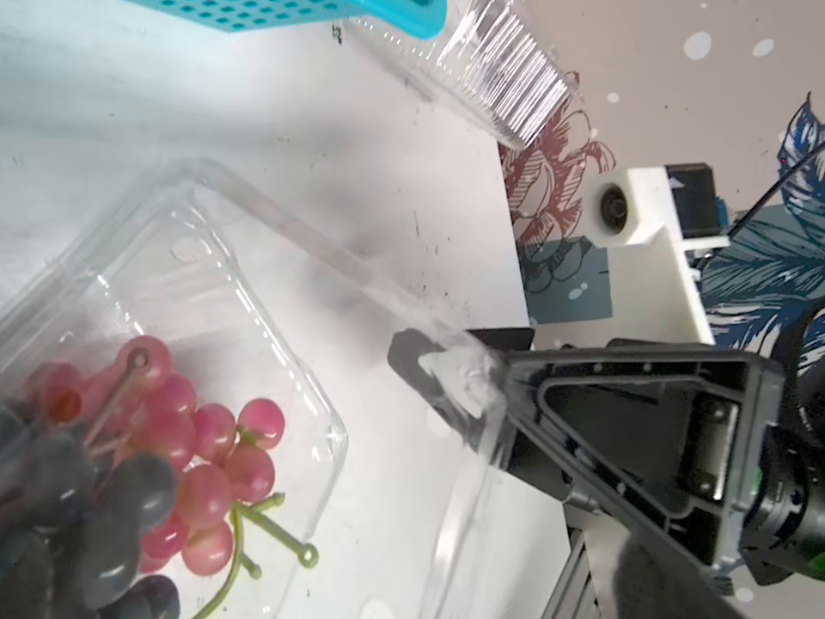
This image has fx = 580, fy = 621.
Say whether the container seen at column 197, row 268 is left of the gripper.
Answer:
Yes
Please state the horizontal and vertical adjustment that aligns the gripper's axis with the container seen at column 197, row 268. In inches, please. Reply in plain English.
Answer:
It's 2.3 inches left and 1.7 inches down in the gripper's frame.
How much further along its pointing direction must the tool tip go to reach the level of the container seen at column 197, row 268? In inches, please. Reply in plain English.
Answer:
Around 6.4 inches to go.
